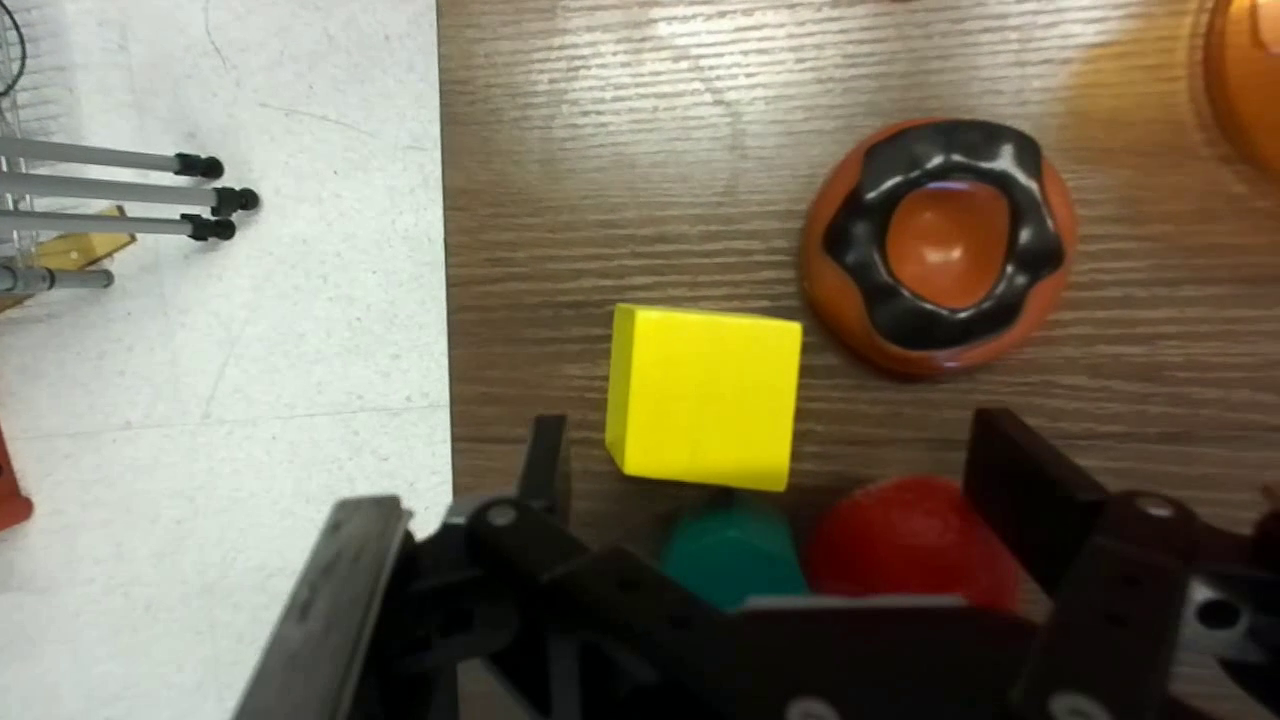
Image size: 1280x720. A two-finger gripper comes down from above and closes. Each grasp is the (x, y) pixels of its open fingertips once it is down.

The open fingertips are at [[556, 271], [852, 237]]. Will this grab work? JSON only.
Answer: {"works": false, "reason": "slips"}

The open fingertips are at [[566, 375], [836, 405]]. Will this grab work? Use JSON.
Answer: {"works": true}

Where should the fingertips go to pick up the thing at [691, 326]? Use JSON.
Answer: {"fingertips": [[566, 381], [833, 396]]}

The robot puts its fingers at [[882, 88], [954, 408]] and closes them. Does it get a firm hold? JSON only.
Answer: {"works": true}

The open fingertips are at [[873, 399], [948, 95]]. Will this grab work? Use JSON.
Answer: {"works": true}

